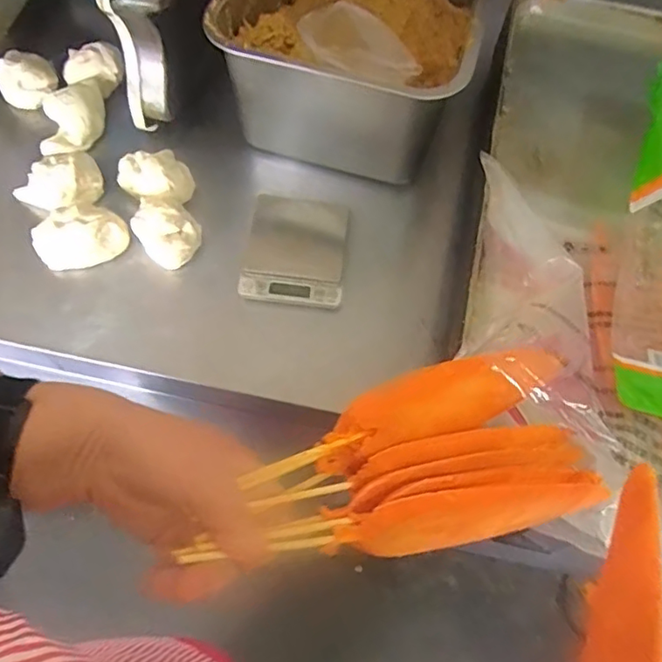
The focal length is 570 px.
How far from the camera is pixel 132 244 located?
598 mm

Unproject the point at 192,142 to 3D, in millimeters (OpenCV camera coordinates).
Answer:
(-166, -225, 684)

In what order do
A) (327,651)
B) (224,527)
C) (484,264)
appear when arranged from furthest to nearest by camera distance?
(327,651) → (484,264) → (224,527)

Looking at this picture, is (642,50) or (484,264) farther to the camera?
(642,50)

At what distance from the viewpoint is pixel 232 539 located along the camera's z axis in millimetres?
291

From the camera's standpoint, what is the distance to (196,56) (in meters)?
0.695

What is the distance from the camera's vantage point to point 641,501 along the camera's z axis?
1.073 feet

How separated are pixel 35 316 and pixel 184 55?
35.4 cm

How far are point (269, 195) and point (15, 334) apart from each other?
29.3cm

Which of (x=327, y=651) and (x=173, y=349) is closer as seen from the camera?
(x=173, y=349)

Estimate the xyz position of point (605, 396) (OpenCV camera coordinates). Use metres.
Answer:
(0.211, 0.050, 0.440)

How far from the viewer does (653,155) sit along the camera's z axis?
526mm

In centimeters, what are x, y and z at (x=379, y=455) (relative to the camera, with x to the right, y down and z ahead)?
(2.9, 7.5, 34.3)

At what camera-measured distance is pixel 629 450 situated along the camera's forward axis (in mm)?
409

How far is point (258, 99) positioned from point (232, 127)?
0.088 metres

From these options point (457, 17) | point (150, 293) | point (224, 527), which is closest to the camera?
point (224, 527)

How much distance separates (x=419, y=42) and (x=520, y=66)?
0.464 feet

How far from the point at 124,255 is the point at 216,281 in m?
0.103

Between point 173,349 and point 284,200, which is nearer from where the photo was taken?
point 173,349

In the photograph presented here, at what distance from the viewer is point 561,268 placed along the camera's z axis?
50.0 cm

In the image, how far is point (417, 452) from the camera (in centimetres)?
34.8

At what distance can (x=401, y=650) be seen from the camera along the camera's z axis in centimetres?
111.9

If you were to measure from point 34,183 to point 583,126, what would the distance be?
0.604 metres
